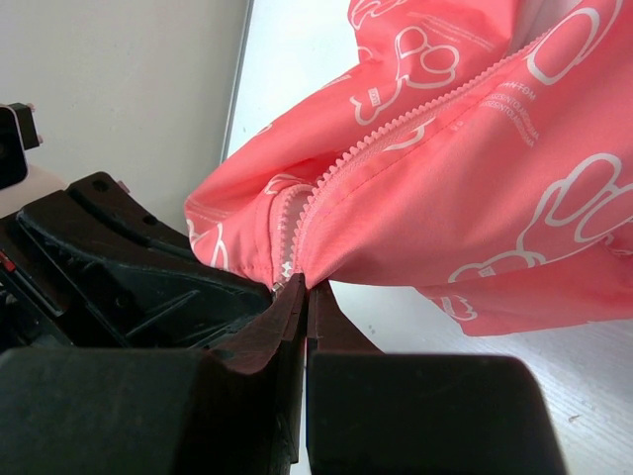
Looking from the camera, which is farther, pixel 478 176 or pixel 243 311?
pixel 243 311

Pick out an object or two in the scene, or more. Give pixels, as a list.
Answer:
- zipper teeth [396, 124]

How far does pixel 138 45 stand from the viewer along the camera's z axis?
607 mm

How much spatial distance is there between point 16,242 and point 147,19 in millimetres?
569

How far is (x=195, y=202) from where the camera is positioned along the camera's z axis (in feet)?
0.624

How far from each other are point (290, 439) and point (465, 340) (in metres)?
0.233

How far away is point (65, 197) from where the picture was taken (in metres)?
0.189

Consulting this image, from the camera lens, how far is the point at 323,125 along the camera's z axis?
18.3 cm

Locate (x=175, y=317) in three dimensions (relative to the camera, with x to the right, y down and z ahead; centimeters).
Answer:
(-7.2, 3.9, 18.5)

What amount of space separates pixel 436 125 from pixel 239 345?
97 mm

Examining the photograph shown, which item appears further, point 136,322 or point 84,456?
point 136,322

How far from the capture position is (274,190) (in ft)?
0.541

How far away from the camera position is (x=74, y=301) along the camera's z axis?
17.7cm

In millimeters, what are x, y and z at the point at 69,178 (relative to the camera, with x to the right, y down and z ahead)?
(-403, -88, 606)

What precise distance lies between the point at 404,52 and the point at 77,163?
59.3 centimetres

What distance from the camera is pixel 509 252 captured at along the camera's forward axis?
0.429 feet

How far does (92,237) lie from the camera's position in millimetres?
180

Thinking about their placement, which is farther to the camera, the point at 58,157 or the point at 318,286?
the point at 58,157
